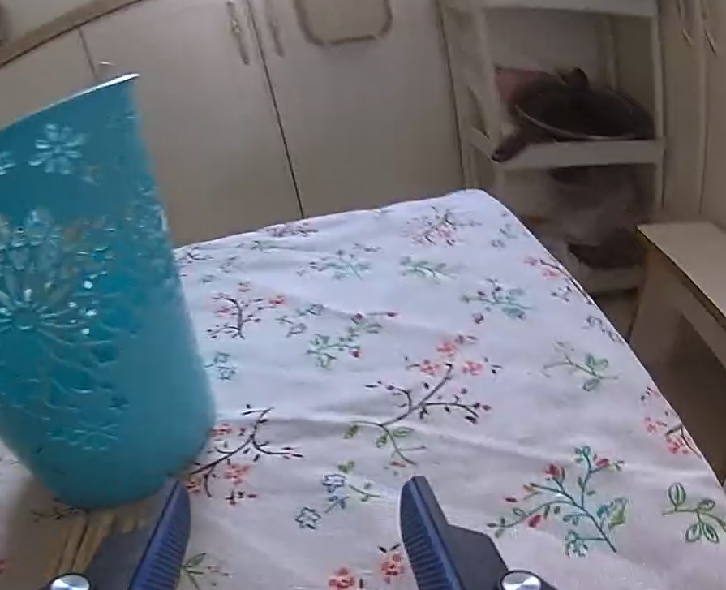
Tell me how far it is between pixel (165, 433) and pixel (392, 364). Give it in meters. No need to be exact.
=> approx. 0.10m
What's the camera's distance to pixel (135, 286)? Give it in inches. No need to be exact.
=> approx. 6in
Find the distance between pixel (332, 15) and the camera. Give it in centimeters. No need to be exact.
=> approx. 80cm
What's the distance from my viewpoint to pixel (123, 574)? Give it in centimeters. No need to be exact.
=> approx. 7cm
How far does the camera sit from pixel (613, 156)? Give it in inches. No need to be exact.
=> approx. 27in
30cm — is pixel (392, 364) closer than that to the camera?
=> yes
